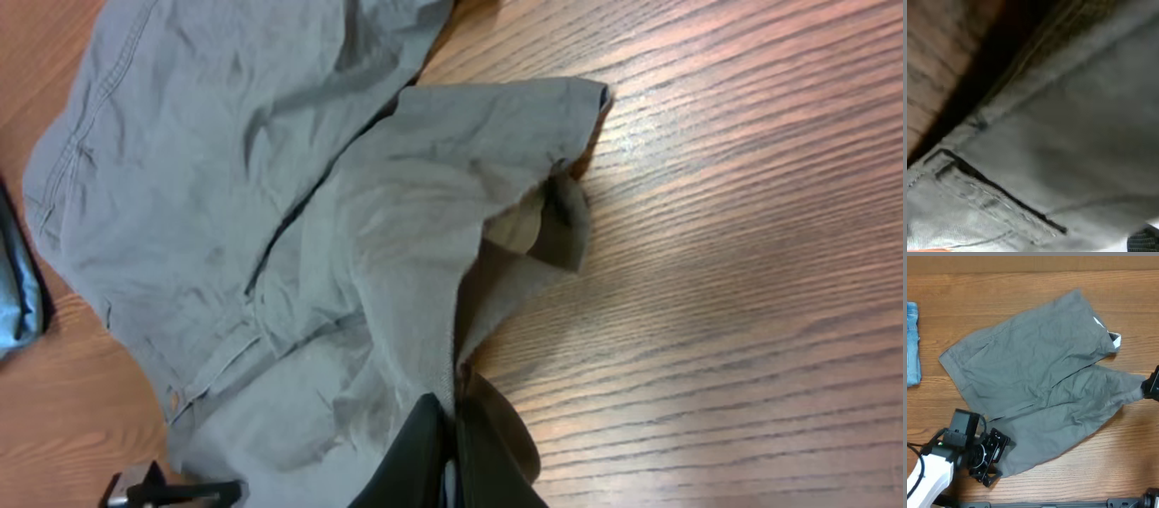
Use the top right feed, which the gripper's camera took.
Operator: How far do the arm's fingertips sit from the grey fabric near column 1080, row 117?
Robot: 5.2 centimetres.
